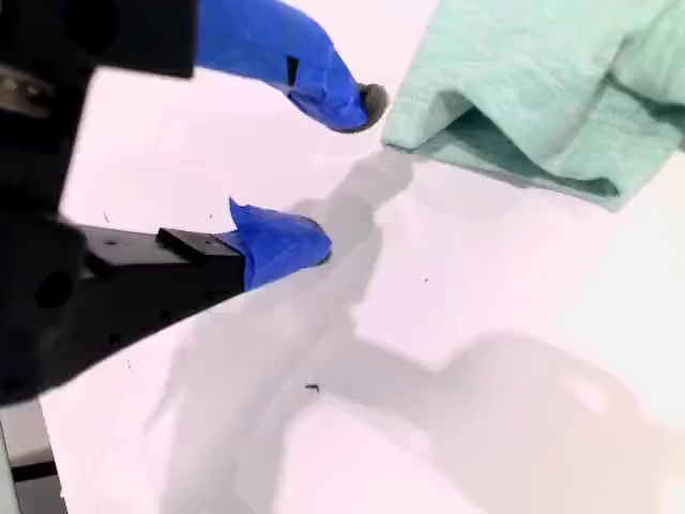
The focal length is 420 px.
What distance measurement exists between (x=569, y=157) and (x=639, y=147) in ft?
0.035

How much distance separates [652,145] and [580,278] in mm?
25

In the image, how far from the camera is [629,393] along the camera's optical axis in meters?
0.066

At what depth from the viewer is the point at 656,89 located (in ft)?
0.221

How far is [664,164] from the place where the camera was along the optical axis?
0.070 m

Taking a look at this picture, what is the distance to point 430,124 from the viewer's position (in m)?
0.089

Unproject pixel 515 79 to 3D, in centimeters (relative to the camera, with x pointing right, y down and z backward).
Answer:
(2.8, -3.0, -6.9)

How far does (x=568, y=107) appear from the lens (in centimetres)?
6.9

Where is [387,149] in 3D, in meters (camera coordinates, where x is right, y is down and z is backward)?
(0.010, -0.028, -0.104)

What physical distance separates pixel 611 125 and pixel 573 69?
0.013 m

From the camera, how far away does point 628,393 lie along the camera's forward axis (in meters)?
0.066

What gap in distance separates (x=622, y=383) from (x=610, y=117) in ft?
0.147

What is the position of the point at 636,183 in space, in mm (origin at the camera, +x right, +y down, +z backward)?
(49, -13, -70)

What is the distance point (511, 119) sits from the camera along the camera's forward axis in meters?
0.070

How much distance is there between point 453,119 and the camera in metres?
0.088

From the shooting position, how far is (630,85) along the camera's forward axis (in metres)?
0.070
